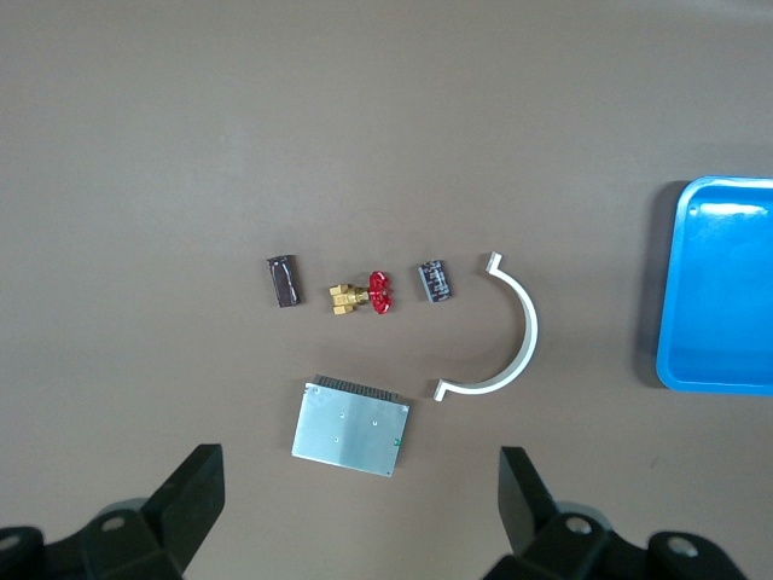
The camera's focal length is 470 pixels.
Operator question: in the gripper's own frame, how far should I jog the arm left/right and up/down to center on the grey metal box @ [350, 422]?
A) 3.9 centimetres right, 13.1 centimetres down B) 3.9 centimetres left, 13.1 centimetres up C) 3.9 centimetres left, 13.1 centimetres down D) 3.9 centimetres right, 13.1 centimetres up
C) 3.9 centimetres left, 13.1 centimetres down
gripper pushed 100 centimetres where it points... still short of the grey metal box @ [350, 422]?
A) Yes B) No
B) No
